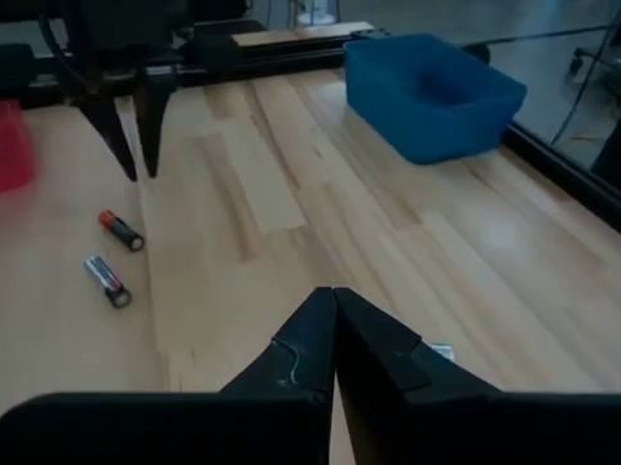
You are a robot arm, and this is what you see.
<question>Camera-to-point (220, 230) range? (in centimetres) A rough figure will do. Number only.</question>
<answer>35</answer>
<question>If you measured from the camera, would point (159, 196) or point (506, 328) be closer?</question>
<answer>point (506, 328)</answer>
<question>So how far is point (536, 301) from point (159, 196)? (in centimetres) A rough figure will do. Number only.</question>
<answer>32</answer>
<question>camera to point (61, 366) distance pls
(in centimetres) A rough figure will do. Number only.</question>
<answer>26</answer>
